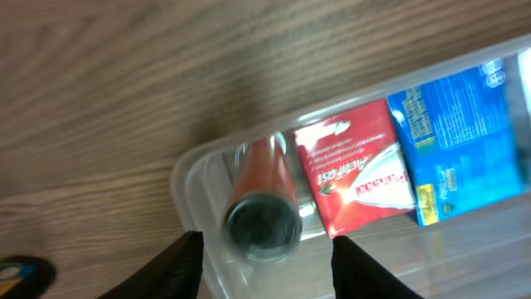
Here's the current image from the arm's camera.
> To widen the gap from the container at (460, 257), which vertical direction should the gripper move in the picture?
up
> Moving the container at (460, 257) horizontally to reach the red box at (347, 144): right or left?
left
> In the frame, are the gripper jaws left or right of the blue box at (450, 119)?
left
